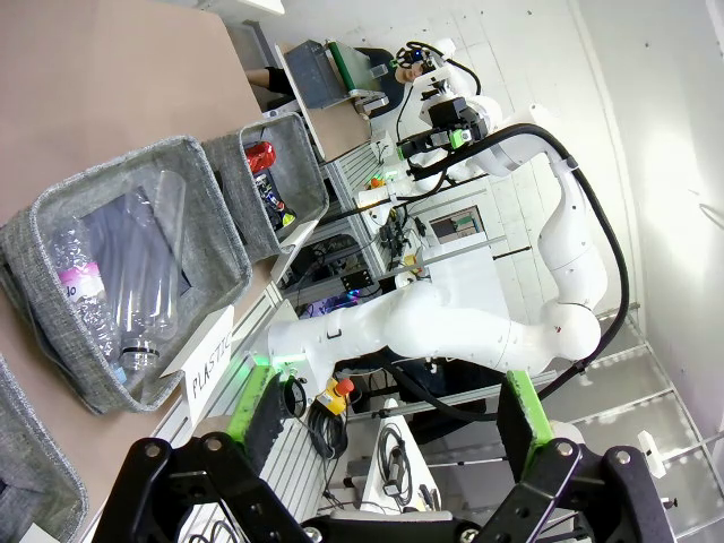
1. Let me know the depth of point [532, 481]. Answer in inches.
Roughly 3.3 inches from the viewpoint.
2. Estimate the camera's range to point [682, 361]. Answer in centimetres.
It's about 242.2 centimetres away.
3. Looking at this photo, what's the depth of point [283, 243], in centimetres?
The camera is 70.3 centimetres from point [283, 243].
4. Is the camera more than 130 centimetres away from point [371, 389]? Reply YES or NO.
YES
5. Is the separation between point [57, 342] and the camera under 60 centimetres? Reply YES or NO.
YES
